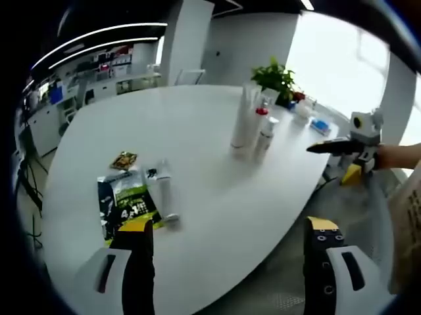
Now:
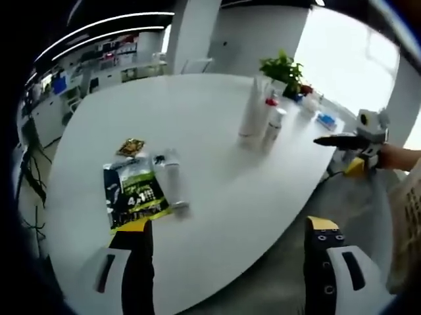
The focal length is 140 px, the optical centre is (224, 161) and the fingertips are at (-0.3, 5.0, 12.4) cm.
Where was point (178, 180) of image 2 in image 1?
[170, 193]
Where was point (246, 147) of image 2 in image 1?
[238, 158]
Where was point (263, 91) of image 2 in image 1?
[253, 100]
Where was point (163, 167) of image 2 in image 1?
[155, 181]
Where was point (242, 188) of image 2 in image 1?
[235, 199]
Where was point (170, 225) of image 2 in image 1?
[162, 238]
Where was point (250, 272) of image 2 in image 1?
[248, 280]
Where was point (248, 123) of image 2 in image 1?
[240, 134]
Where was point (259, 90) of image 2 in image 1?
[248, 100]
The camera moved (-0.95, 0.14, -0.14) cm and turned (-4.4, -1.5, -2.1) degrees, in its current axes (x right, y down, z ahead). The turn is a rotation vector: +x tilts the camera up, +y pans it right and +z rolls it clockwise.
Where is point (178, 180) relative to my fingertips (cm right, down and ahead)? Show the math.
In image 1: (170, 193)
Lens distortion: small
Without the rotation = (170, 193) rotated by (4.4, 1.5, 2.1) degrees = (174, 180)
Shift in x = 174 - 178 = -4 px, too small to triangulate
Estimated depth: about 25.4 cm
Right of the camera: about -8.7 cm
Down from the camera: about 3.7 cm
From the fingertips = (right, down, depth) - fingertips = (-8.7, 3.7, 25.4) - (-0.3, 5.0, 12.4) = (-8.4, -1.3, 13.0) cm
Between the fingers? no
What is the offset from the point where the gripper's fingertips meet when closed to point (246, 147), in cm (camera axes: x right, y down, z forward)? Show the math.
In image 1: (238, 158)
Lens distortion: small
Without the rotation = (238, 158) rotated by (4.4, 1.5, 2.1) degrees = (242, 148)
Shift in x = 242 - 246 = -4 px, too small to triangulate
Estimated depth: about 36.8 cm
Right of the camera = (x - centre x) * depth / focal length = (246 - 224) * 36.8 / 140 = 5.8 cm
Down from the camera = (y - centre y) * depth / focal length = (147 - 161) * 36.8 / 140 = -3.7 cm
From the fingertips = (right, down, depth) - fingertips = (5.8, -3.7, 36.8) - (-0.3, 5.0, 12.4) = (6.1, -8.7, 24.4) cm
Between the fingers? no
